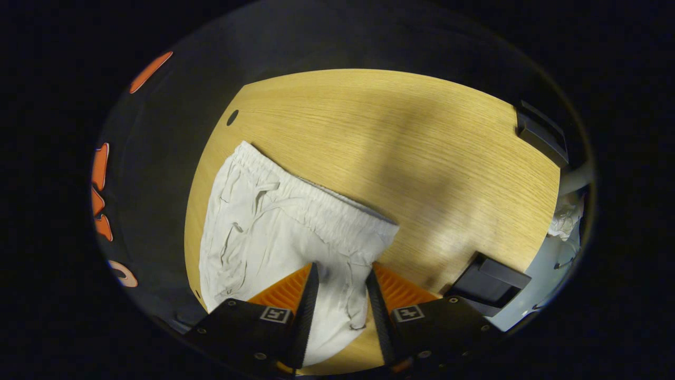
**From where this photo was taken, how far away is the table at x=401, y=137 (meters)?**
0.143

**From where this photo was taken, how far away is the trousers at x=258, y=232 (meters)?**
0.199

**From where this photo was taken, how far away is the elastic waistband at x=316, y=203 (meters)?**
0.166

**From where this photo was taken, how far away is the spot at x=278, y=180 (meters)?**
0.197

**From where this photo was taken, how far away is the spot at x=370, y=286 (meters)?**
0.112

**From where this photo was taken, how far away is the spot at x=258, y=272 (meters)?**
0.194

